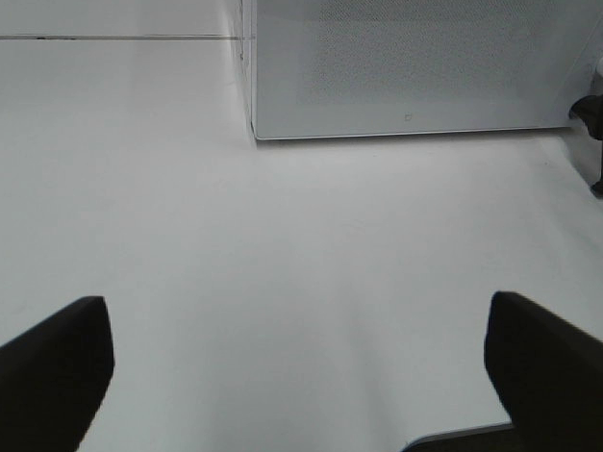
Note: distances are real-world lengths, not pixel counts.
> Distance between point <523, 304> and point <78, 83> please
~57.7 cm
> How far into the scene is point <285, 368>, counting from the camera?
~36.3 cm
> What's the length of the vector from point <285, 368> to point <461, 382>?
~13.3 cm
